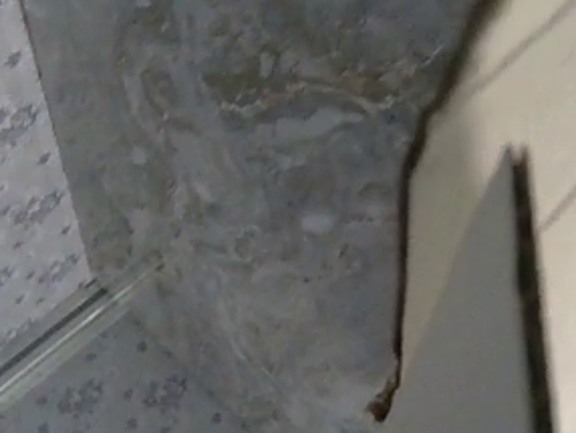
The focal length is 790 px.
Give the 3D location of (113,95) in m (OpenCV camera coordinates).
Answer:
(-0.109, -0.076, 0.526)

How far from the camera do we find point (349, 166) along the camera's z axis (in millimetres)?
375

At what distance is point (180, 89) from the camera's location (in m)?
0.455

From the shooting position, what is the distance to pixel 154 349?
0.882 metres

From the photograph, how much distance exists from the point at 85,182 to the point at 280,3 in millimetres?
389

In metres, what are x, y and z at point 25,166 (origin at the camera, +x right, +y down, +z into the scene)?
(-0.208, -0.039, 0.664)

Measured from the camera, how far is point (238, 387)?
2.445 feet

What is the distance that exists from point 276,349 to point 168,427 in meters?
0.288

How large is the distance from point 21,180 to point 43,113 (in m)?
0.068

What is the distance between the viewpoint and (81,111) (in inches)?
23.08

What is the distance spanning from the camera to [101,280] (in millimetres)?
860

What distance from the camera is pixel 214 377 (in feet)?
2.590

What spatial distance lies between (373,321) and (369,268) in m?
0.049

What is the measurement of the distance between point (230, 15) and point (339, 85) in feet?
0.218

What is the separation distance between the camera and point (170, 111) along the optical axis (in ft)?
1.576

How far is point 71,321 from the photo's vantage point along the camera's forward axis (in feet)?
2.862

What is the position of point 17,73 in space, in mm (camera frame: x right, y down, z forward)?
(-188, -100, 590)
